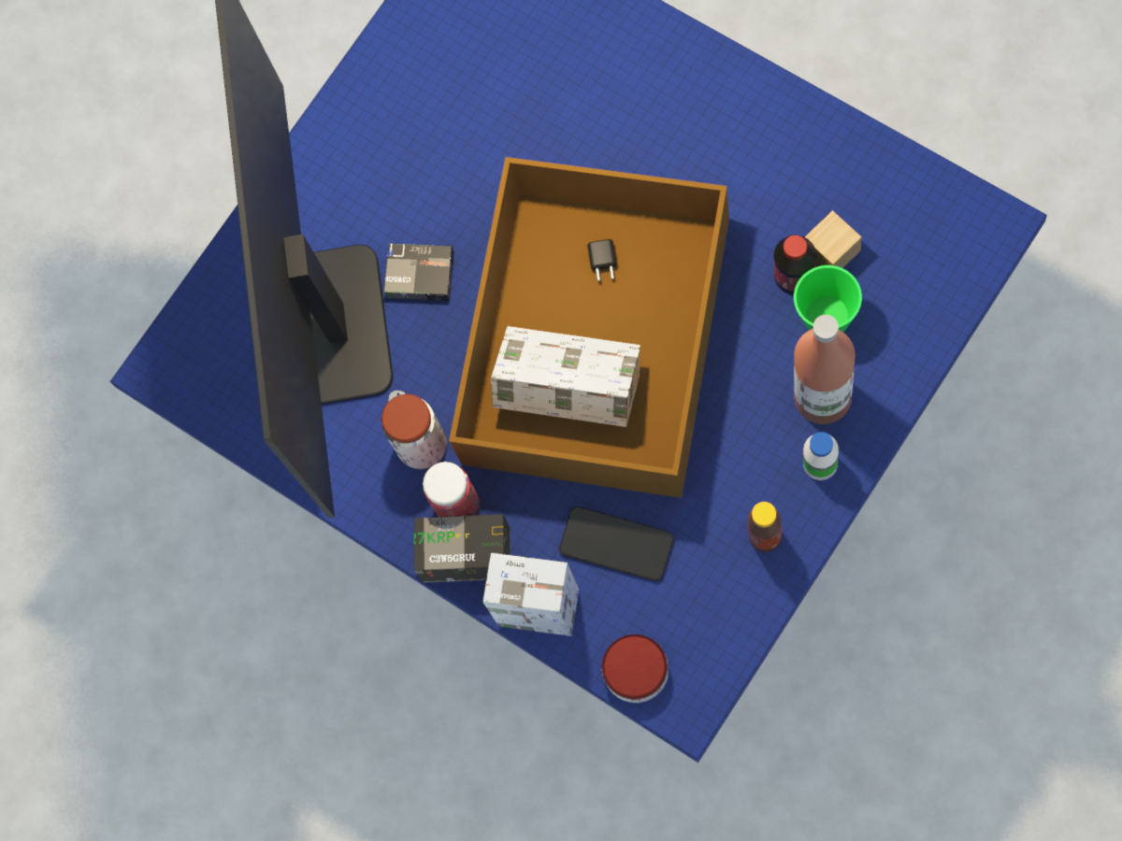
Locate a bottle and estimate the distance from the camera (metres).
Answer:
(820,456), 2.951 metres

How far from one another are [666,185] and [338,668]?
3.498 feet

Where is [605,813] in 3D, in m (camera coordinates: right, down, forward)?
(0.069, 0.611, 3.572)

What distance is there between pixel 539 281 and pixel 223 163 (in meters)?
0.992

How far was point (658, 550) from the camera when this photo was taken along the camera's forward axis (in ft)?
9.926

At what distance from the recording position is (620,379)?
9.888ft

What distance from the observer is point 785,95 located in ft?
10.477

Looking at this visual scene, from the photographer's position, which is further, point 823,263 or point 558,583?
point 823,263

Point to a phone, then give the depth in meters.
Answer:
[616, 543], 3.034 meters

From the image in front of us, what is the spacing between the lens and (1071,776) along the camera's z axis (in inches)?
138.49

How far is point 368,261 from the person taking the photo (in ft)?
10.420

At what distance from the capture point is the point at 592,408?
9.918 feet

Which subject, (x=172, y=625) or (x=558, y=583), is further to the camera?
(x=172, y=625)

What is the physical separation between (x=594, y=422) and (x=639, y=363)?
0.101 metres

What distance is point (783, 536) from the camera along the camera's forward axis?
119.00 inches

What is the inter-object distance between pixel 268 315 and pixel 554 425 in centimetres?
52.5

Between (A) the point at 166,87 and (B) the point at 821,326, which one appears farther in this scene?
(A) the point at 166,87

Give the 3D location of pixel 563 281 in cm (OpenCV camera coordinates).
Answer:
(0.3, -19.0, 314.7)

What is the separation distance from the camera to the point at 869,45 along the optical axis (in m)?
3.882
